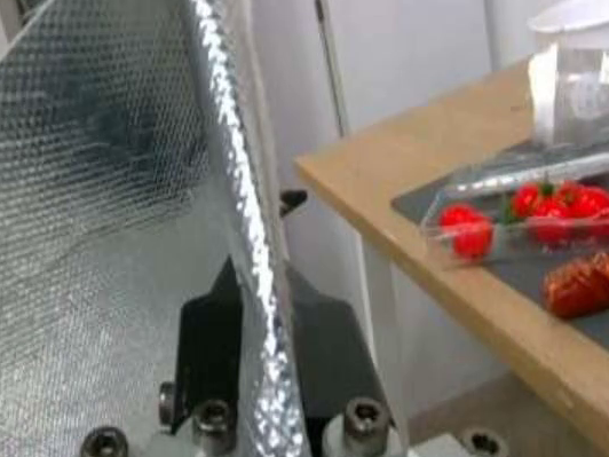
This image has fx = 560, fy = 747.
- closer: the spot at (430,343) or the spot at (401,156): The spot at (401,156).
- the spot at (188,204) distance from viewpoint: 17.2 centimeters.
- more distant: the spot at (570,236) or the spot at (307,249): The spot at (307,249).
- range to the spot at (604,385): 34.9 centimeters.
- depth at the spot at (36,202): 15.5 centimeters.
